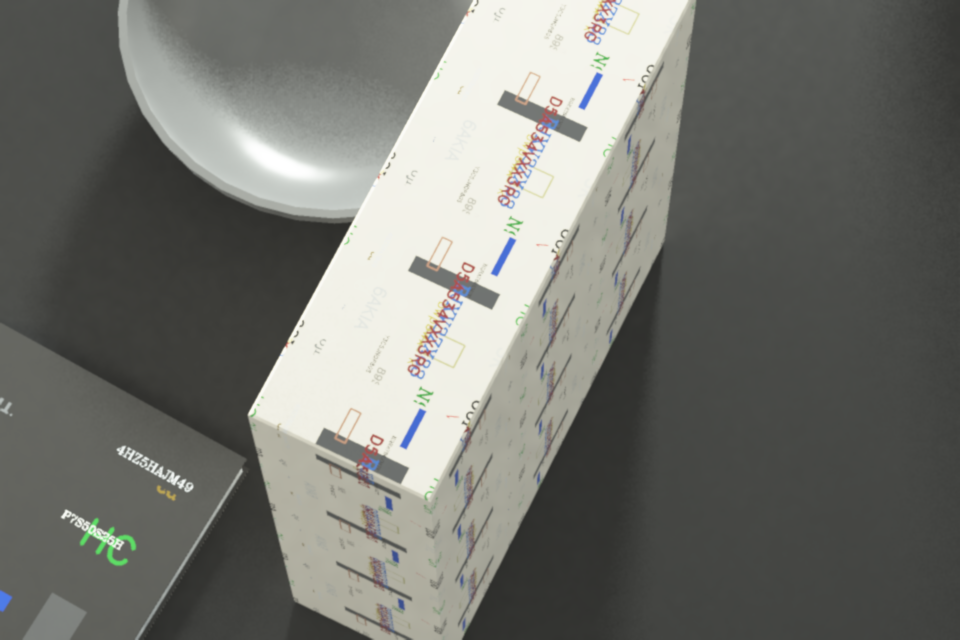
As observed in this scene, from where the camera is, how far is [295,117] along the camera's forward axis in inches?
44.67

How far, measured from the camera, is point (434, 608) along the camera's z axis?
0.99 metres

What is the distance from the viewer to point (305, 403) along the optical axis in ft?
2.90

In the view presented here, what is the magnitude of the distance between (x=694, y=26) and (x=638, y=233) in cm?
13.4

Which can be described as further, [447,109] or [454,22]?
[454,22]

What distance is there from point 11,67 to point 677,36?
12.38 inches

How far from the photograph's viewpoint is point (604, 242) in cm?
97.6

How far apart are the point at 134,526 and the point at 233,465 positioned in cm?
4.0

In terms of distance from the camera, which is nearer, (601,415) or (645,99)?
(645,99)

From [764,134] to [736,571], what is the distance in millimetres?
163

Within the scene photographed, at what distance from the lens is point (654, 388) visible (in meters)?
1.10

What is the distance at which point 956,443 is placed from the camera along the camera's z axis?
1096 mm

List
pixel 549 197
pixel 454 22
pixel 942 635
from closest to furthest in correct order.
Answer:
pixel 549 197, pixel 942 635, pixel 454 22

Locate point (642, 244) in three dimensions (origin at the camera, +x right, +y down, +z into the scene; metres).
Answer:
(0.055, -0.026, 1.067)

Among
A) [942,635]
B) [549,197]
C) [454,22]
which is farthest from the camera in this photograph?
[454,22]

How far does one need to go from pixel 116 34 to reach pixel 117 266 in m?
0.09

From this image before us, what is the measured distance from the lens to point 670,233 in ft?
3.68

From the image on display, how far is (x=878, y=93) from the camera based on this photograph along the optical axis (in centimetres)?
114.0

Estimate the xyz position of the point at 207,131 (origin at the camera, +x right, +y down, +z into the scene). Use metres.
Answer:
(-0.097, -0.067, 1.122)

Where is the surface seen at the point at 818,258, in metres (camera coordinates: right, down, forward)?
(0.120, -0.022, 1.119)

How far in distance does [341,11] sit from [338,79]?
2.7cm

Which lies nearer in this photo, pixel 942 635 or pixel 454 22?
pixel 942 635

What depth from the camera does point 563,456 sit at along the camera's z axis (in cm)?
109.5
